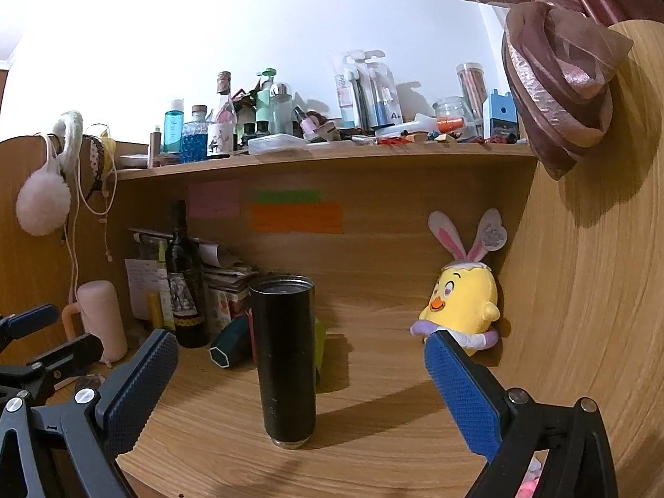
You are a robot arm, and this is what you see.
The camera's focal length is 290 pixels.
To make the wine bottle at pixel (182, 258) bump the chick plush by a sideways shove, should the shove go rightward or leftward, as the camera sees it?

rightward

Which is horizontally closer to the image's left edge, the black cylindrical cup or the wine bottle at pixel (182, 258)?

the wine bottle

If this photo were mirrored by mistake, on which side of the chick plush would the black cylindrical cup appear, left or right?

right

